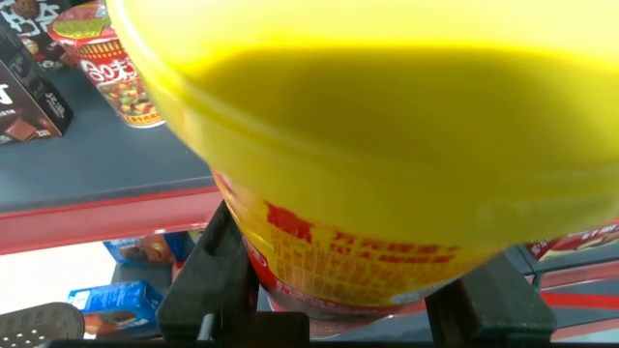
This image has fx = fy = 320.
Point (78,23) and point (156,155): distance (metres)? 0.12 m.
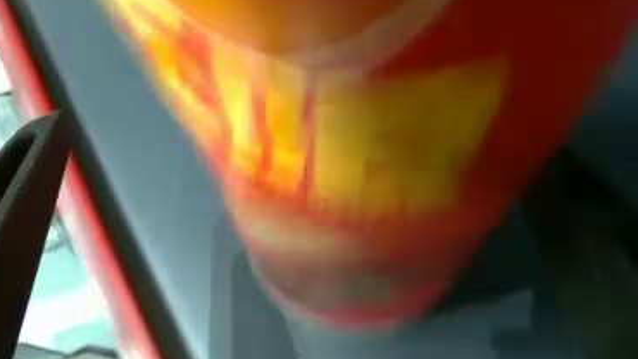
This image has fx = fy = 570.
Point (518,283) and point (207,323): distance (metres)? 0.10 m.
